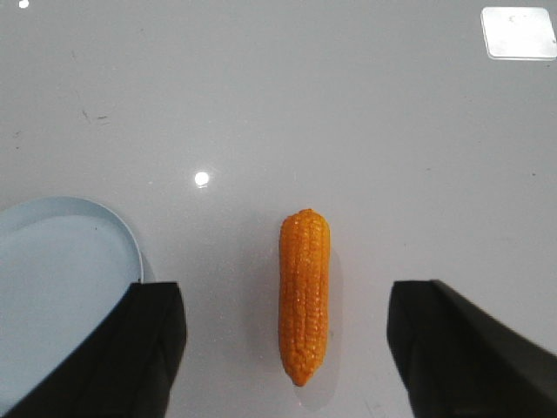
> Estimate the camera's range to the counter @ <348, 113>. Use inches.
18.0 in.
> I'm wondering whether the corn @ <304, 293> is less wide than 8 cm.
Yes.
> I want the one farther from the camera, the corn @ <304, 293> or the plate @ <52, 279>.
The plate.
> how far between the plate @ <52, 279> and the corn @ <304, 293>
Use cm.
23.2 cm.
